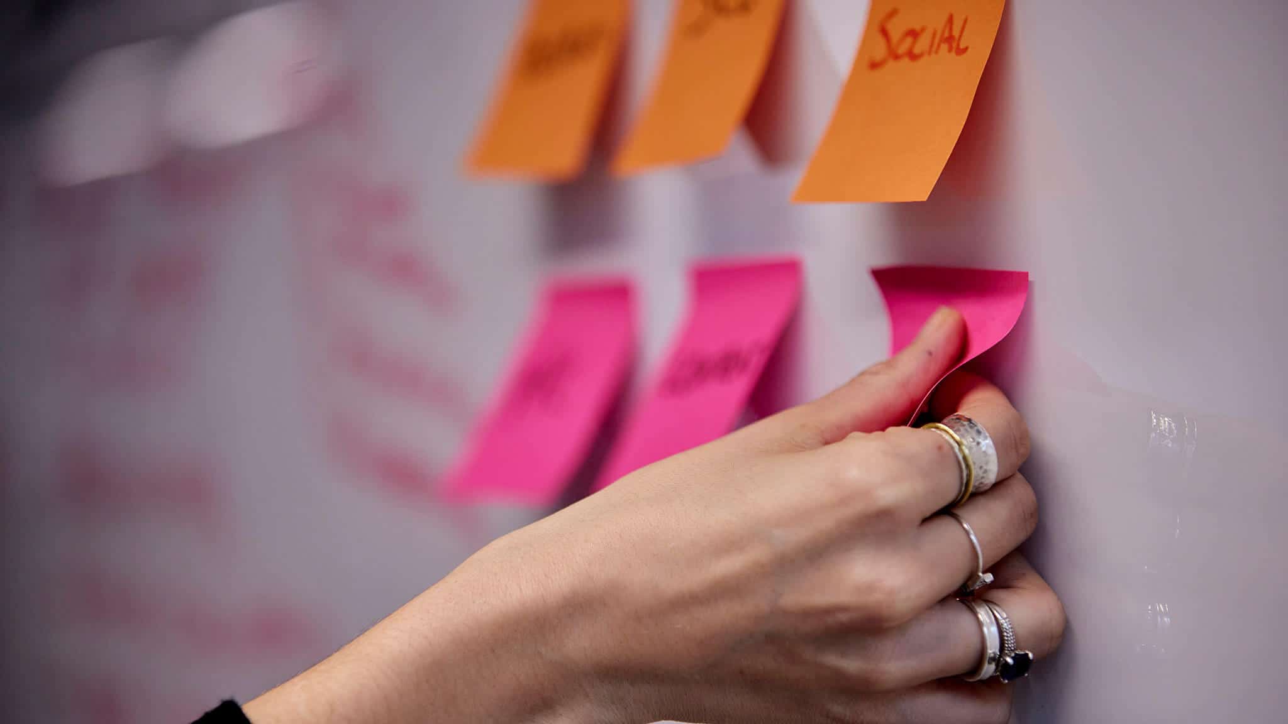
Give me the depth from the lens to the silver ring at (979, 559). It's about 11.8 inches away.
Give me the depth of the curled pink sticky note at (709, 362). It's about 15.8 inches away.
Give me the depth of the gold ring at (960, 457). It's about 11.8 inches away.
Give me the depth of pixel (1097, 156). It's about 11.9 inches away.
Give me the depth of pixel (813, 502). It's about 11.7 inches away.
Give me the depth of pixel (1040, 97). It's about 12.3 inches away.
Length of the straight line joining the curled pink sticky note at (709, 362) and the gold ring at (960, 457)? Best guess: 4.6 inches.
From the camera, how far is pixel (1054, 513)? 12.5 inches, roughly.
